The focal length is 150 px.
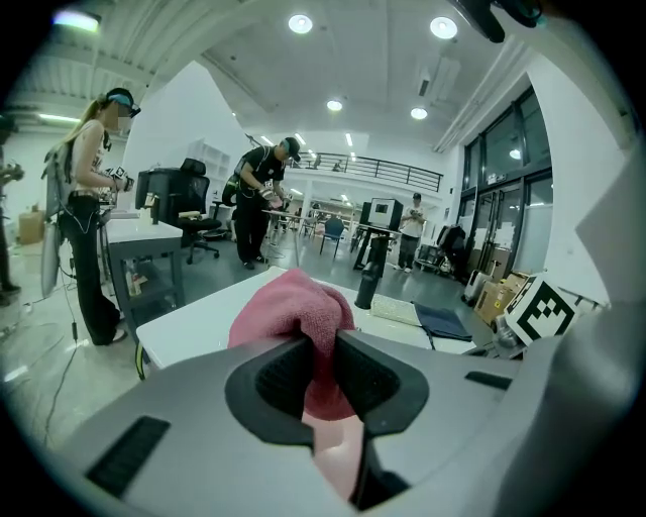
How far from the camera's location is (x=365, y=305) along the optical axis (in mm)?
367

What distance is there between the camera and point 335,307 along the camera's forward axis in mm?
109

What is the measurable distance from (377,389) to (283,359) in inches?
2.05

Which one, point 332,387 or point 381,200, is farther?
point 381,200

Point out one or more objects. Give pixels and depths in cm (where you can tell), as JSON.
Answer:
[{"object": "cloth", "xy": [293, 313], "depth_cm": 9.7}, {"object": "pink plate", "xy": [339, 453]}]

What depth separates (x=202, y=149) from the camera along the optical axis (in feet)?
7.375

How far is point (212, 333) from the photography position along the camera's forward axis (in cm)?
20.0

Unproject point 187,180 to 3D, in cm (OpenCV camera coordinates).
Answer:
(-163.9, -92.6, 139.4)

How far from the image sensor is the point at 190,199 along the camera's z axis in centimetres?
147.9

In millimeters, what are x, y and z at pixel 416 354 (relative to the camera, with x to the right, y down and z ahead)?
(47, 50, 62)

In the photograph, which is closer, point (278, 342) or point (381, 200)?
point (278, 342)

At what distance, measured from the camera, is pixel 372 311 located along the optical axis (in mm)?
350

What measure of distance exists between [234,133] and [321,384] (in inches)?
188.50

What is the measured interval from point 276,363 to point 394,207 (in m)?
2.557

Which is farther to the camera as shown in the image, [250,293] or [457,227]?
[457,227]

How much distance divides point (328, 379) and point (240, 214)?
69.73 inches

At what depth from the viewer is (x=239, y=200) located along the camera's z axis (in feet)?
4.830

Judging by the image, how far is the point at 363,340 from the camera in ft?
0.277
